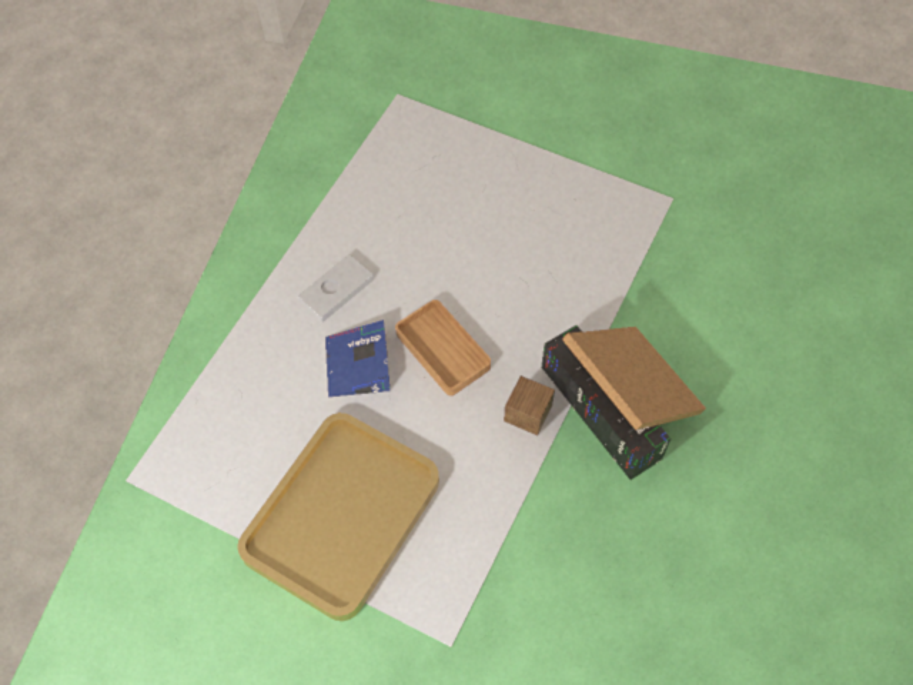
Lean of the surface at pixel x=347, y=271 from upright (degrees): 90°
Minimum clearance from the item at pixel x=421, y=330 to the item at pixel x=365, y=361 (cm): 1.0 centimeters
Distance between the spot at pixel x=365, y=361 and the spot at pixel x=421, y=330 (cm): 6.6 centimeters
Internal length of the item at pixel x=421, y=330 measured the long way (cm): 8.5 centimeters
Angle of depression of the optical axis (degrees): 61°
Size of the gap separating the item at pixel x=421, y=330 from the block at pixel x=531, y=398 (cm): 3.5 centimeters
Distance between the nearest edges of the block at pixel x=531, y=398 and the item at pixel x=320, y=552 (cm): 7.8 centimeters
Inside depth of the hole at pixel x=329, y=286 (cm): 0.5 centimeters
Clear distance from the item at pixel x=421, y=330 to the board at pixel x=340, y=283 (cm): 5.8 centimeters
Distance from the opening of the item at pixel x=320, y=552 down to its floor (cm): 1.1 centimeters
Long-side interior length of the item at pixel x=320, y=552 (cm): 14.4 centimeters
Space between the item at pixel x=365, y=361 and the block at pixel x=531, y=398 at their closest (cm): 10.9 centimeters
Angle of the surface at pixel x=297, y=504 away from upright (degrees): 90°
